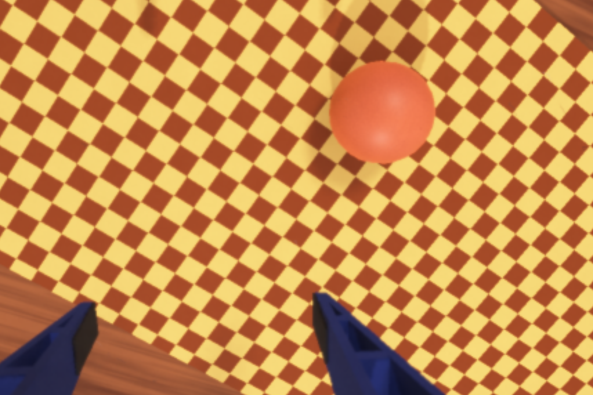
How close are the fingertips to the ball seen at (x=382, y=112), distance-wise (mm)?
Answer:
approximately 96 mm
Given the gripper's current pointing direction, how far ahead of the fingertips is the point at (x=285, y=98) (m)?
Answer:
approximately 0.08 m
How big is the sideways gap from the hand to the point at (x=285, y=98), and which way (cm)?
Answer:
3 cm right
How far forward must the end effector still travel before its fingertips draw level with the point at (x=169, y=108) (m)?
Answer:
approximately 0.08 m
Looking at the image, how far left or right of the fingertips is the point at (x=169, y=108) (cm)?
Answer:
2 cm left
